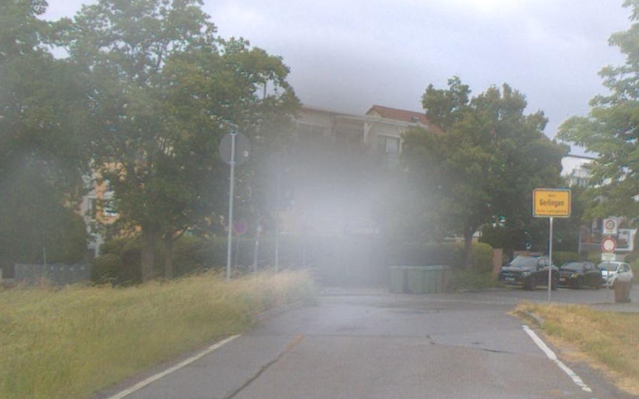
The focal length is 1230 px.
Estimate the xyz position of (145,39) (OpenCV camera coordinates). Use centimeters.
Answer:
(-511, -454, 3781)

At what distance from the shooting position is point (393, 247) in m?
55.9

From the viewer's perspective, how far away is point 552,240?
70.9 meters

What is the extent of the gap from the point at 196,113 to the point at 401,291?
1563 centimetres

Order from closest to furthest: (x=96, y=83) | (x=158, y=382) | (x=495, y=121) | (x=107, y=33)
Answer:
(x=158, y=382) < (x=96, y=83) < (x=107, y=33) < (x=495, y=121)

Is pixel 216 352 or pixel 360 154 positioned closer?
pixel 216 352

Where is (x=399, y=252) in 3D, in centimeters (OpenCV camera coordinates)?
(364, 231, 5608)

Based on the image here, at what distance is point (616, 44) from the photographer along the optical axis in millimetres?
30361

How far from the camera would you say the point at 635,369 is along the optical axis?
13805mm

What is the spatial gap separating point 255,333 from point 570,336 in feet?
16.2

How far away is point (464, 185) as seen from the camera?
51.6 meters

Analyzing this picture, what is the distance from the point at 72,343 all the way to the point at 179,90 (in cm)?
2322

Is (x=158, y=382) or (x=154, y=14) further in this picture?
(x=154, y=14)

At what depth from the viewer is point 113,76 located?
38795 mm

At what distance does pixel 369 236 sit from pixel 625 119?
115 ft

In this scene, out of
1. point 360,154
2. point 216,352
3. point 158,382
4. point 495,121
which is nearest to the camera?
point 158,382

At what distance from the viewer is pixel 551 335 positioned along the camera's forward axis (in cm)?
1929

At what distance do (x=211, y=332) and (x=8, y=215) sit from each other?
24.0m

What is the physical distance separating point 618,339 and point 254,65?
22.1m

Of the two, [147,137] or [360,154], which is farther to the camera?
[360,154]

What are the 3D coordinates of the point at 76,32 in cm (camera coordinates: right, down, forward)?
(-735, -486, 3910)

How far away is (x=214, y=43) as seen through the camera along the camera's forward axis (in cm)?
3932

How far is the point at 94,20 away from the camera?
132 feet
